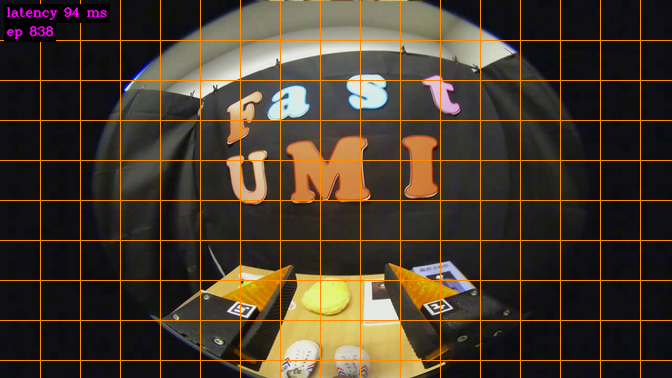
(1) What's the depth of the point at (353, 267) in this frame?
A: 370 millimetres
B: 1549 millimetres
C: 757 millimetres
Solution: C
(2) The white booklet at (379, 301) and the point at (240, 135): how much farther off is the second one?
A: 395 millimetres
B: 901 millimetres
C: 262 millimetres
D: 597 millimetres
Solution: C
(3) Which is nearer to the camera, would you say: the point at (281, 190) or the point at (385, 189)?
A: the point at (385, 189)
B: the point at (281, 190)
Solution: A
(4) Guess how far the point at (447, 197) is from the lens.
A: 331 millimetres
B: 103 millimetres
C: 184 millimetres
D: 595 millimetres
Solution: D
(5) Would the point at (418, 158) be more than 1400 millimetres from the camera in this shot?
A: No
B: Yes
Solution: A
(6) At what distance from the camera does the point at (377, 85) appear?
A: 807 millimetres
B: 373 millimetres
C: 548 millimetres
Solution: C
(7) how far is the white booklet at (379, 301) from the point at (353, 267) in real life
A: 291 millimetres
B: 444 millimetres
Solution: A
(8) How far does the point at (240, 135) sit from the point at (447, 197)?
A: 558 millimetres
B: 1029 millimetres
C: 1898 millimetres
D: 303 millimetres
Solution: B
